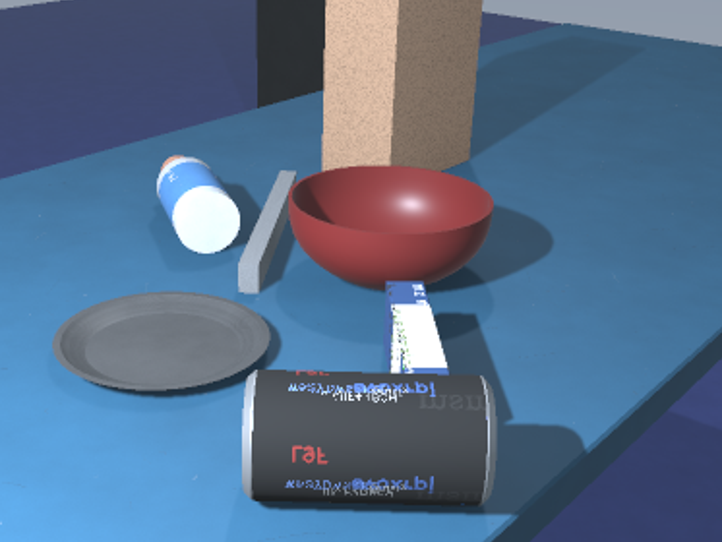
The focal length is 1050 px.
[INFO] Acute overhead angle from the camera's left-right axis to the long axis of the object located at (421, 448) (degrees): 1
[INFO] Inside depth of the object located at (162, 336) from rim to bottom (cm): 0.7
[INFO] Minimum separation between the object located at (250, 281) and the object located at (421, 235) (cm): 2.1
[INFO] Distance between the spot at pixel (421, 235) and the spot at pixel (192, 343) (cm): 17.1
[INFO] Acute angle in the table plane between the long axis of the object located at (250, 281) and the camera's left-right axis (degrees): 86
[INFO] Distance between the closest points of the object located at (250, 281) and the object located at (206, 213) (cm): 1.3
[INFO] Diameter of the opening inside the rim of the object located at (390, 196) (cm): 14.7
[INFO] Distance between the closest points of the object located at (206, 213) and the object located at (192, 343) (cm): 8.8
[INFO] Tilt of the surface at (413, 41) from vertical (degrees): 0
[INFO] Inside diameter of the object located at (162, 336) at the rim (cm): 12.9
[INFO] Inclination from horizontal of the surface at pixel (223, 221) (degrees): 90
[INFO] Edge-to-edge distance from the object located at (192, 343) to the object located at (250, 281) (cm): 3.1
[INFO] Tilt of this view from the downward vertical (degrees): 67
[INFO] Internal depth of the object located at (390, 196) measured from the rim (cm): 5.6
